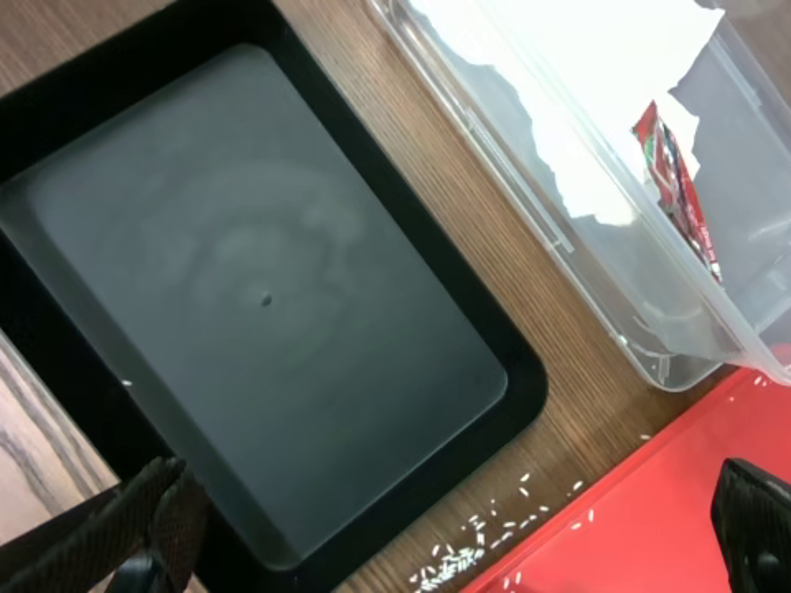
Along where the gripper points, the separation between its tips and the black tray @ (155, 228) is 198 mm.
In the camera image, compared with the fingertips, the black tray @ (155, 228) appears higher.
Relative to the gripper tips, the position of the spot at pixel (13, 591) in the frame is lower.
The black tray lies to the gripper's left.
